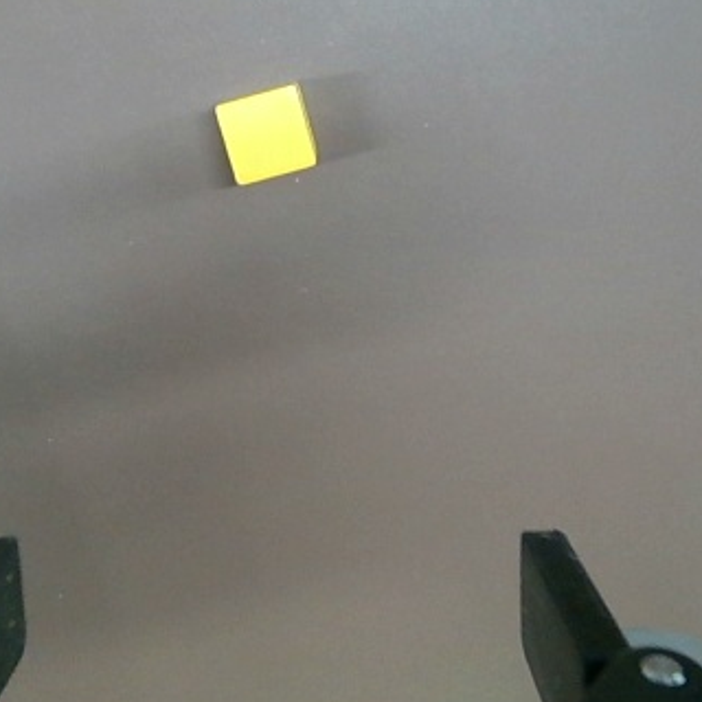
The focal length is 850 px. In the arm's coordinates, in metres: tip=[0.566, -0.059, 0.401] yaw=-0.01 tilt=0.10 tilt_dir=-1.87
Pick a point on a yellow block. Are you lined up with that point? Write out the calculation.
Yellow block: at (266, 130)
Going straight down, the gripper lands at: (323, 197)
Error right in the image ≈ -0.031 m
Error up in the image ≈ 0.048 m
Image right, in the arm's axes = (cos(yaw), sin(yaw)) = (cos(-0.01), sin(-0.01)) = (1.000, -0.010)
Image up, in the arm's axes = (-sin(yaw), cos(yaw)) = (0.010, 1.000)
Move = error right × image right + error up × image up = -0.031 × (1.000, -0.010) + 0.048 × (0.010, 1.000) = (-0.031, 0.048) m
Target = tip + move = (0.566, -0.059) + (-0.031, 0.048) = (0.535, -0.011) m
Distance to move = √((-0.031)² + 0.048²) = 0.057 m
Lined up (within 0.02 m)? 0.057 ≥ 0.02, so no
